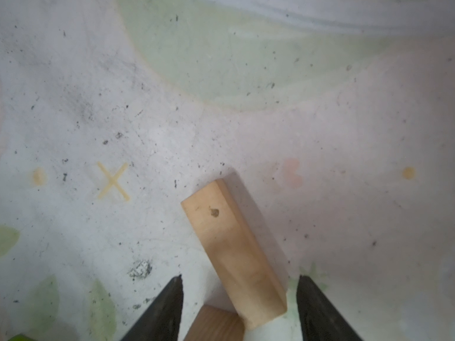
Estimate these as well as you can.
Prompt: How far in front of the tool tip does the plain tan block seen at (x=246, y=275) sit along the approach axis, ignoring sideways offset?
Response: roughly 10mm

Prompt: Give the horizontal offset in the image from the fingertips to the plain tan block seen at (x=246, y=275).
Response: 4mm right

